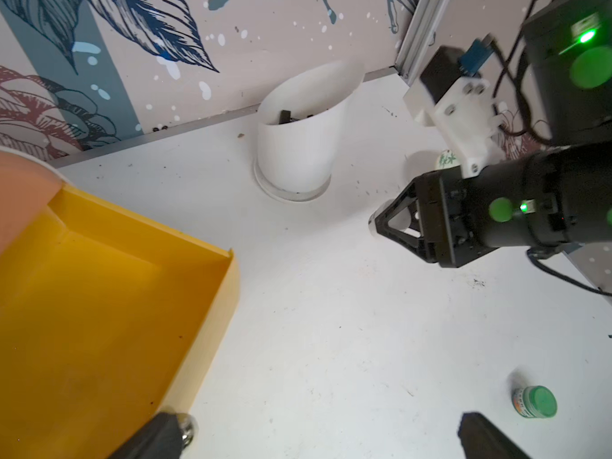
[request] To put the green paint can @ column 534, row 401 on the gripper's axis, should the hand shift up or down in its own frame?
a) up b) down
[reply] b) down
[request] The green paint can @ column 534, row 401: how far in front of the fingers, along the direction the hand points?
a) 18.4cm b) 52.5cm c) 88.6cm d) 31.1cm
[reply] a) 18.4cm
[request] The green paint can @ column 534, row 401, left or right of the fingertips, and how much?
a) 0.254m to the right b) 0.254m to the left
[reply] a) 0.254m to the right
